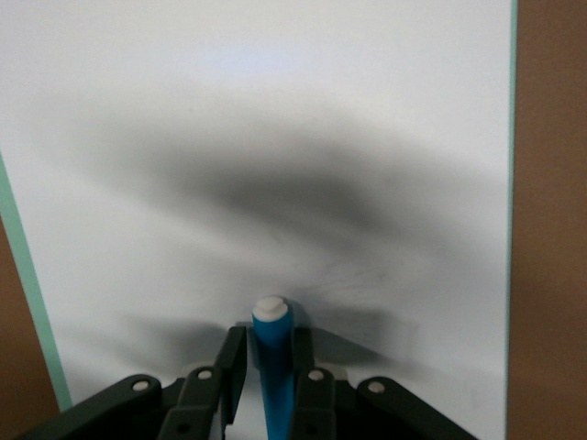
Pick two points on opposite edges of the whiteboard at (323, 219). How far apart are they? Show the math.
Real size ≈ 21.4 cm
Endpoints: (22, 219), (507, 219)
Apparent size = 507 - 22 = 485 px
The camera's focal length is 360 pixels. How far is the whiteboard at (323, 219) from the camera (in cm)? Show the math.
Distance = focal length × real size / apparent size = 360 × 21.4 / 485 = 15.9 cm
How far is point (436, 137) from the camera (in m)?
0.142
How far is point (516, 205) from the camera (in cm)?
14.7
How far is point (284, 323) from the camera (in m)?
0.150
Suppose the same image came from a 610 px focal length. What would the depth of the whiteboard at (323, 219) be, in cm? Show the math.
Distance = focal length × real size / apparent size = 610 × 21.4 / 485 = 26.9 cm
